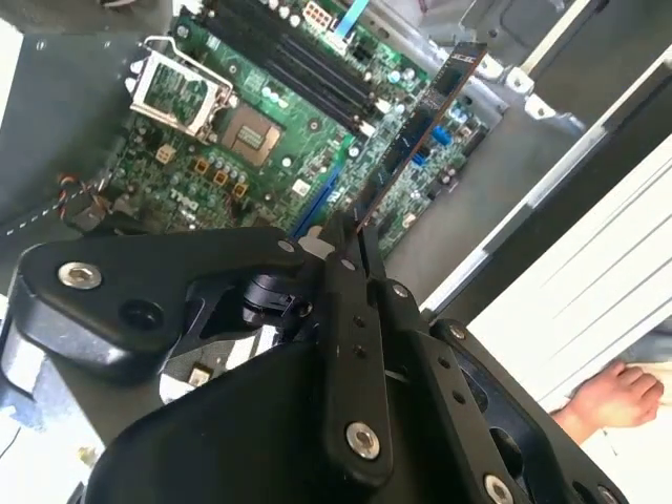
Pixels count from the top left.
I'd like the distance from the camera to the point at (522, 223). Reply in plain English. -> Approximately 20.8 cm.
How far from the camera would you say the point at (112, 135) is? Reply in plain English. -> Depth: 34.8 cm.
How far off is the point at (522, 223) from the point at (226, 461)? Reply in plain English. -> That's roughly 19.1 cm.
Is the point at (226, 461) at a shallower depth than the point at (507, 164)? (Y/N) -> Y
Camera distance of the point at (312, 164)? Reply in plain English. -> Looks like 35.5 cm.
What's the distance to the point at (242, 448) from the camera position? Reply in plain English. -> 6.1 cm from the camera.
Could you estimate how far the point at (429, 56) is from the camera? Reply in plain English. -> Approximately 32.3 cm.
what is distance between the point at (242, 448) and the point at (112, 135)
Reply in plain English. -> The distance is about 36.0 cm.
